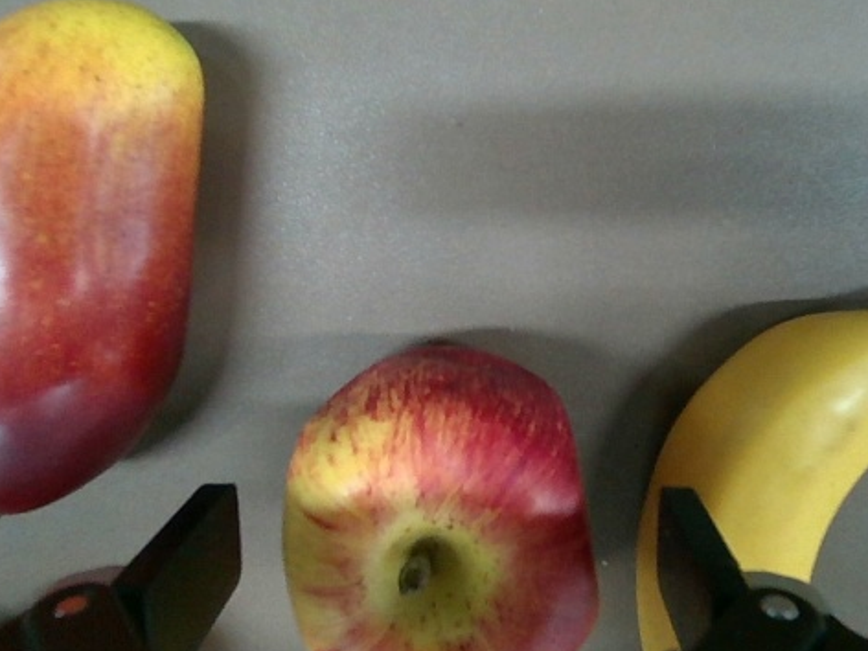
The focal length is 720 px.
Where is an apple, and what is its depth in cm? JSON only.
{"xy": [442, 526], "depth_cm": 13.4}
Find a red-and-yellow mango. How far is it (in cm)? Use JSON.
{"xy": [45, 251], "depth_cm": 14.0}
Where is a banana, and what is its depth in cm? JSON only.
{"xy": [819, 442], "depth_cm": 15.9}
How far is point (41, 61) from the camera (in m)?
0.141
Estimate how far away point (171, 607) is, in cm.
12.0
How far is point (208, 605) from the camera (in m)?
0.135
